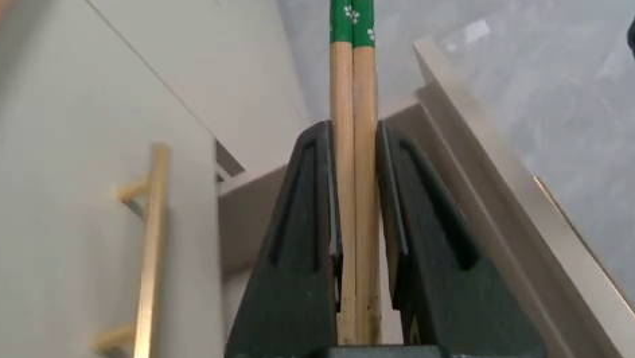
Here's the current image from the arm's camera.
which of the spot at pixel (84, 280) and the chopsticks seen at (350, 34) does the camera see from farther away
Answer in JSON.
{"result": "spot at pixel (84, 280)"}
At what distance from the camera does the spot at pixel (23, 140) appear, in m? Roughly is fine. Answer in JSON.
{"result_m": 0.23}
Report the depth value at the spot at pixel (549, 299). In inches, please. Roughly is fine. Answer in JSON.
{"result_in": 11}
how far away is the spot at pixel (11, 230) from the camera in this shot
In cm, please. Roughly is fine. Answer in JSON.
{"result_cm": 20}
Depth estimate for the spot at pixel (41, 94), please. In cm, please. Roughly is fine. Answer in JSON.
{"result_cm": 26}
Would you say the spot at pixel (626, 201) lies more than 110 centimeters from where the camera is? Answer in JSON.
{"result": false}
